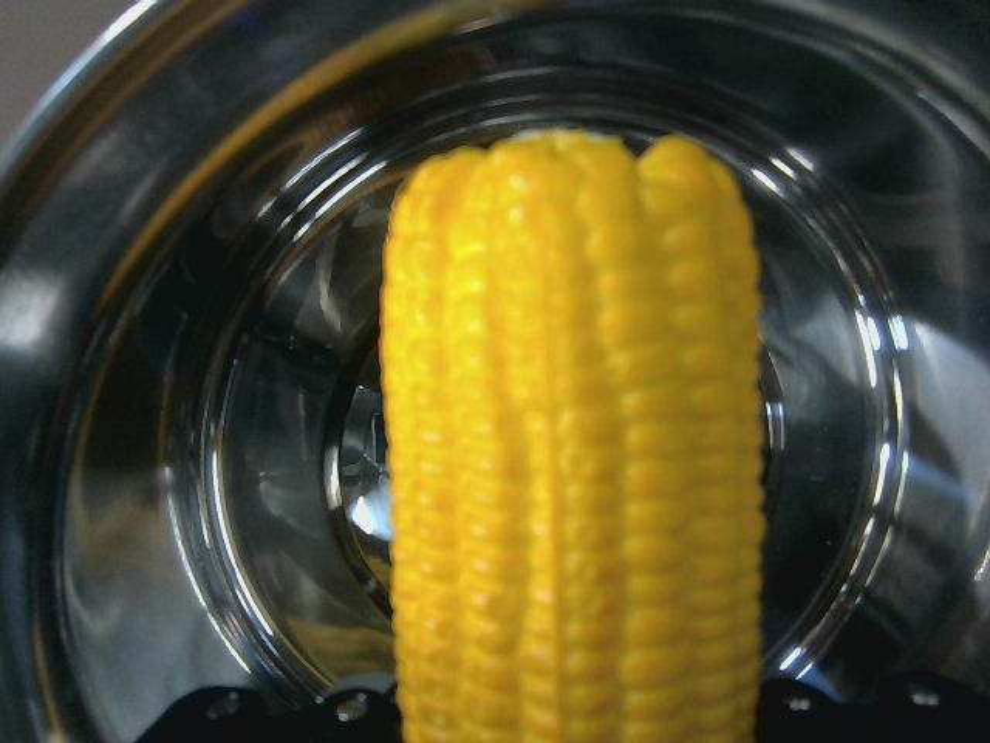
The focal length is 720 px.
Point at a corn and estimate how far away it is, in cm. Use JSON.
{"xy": [568, 294], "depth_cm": 9.1}
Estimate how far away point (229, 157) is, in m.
0.140
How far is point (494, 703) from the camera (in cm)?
9.6
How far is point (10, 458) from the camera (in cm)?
13.7
